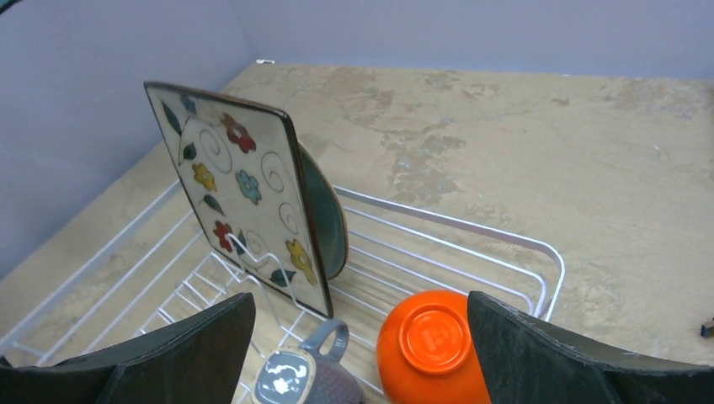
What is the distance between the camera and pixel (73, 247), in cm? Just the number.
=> 59.2
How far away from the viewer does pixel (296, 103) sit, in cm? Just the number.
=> 70.7
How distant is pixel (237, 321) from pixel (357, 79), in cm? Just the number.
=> 64.7
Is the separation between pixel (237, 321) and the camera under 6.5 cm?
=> no
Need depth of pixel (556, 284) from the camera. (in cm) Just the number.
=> 34.5
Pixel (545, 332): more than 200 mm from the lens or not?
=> no
